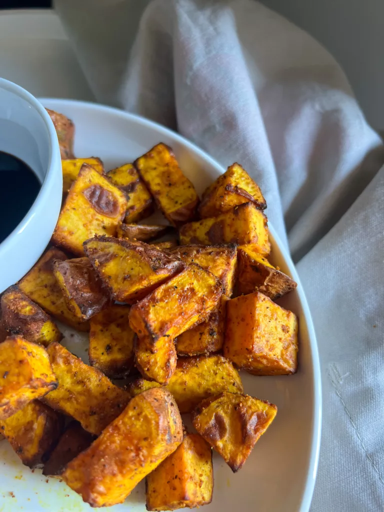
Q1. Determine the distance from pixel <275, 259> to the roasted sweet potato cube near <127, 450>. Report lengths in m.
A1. 0.102

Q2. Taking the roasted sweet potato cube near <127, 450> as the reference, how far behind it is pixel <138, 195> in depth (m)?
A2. 0.064

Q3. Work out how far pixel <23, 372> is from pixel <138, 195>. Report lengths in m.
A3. 0.094

